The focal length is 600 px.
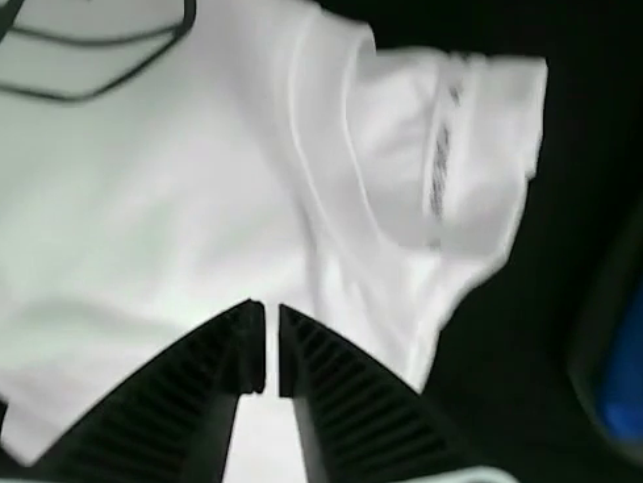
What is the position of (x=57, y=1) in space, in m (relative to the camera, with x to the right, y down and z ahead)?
(-0.096, -0.087, 0.209)

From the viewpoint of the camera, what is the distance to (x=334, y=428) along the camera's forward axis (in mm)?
93

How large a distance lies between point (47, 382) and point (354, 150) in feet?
0.460

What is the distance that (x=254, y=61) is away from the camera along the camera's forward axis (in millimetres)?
214

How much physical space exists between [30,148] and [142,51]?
5.4 centimetres

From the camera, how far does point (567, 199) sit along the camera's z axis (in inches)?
8.93

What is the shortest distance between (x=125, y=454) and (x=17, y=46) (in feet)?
0.589

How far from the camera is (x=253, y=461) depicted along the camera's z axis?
22.4 centimetres

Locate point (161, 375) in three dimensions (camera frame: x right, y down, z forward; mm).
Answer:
(-28, 23, 104)

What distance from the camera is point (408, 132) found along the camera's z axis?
22.0cm

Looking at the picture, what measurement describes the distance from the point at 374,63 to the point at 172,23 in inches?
2.94

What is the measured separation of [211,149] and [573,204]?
0.135 metres

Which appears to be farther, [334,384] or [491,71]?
[491,71]

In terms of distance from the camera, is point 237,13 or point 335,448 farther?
point 237,13

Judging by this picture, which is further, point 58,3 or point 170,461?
point 58,3

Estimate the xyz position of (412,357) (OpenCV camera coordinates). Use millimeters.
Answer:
(33, 43, 226)

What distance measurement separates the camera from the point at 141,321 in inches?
8.52

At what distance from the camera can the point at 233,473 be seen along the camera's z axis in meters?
0.224

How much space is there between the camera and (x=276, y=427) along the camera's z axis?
22.3 centimetres

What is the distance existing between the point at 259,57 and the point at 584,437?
0.611 feet

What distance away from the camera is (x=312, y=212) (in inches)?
8.62
